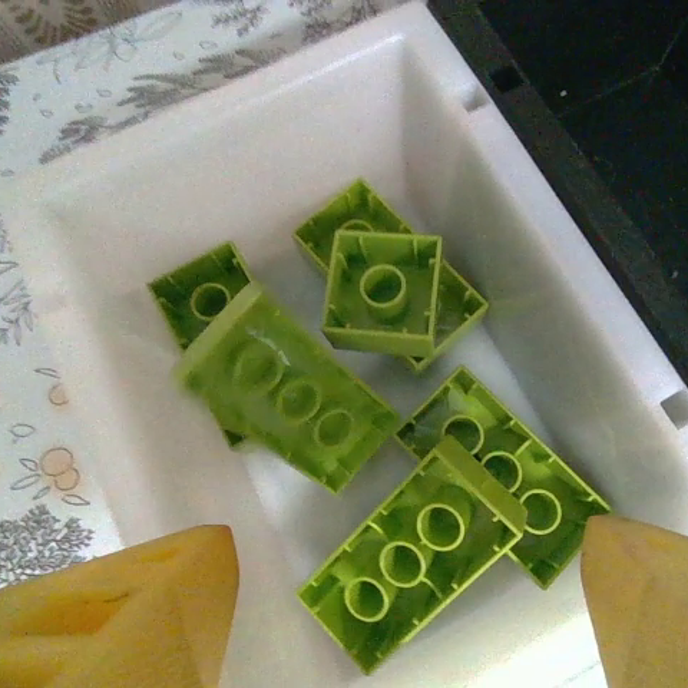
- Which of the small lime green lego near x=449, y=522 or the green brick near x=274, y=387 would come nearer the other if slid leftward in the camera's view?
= the small lime green lego
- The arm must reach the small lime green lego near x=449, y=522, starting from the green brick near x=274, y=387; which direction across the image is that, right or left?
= right
